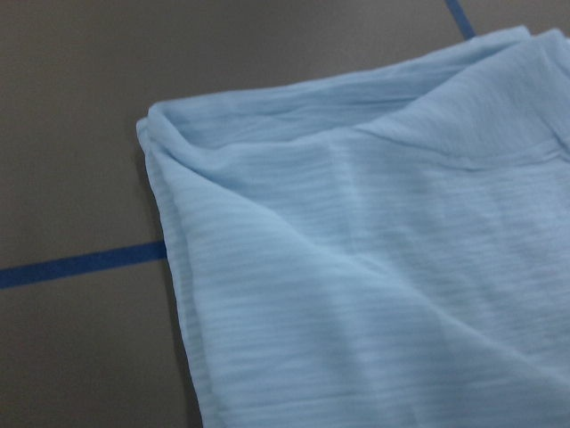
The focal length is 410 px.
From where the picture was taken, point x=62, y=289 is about 20.0 centimeters away.
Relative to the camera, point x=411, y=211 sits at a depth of 21.7 centimeters.
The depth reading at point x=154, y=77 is 25.0 centimeters.
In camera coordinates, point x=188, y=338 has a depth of 18.9 centimeters.
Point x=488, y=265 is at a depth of 21.1 centimeters.
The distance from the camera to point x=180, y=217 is 20.6 centimeters.
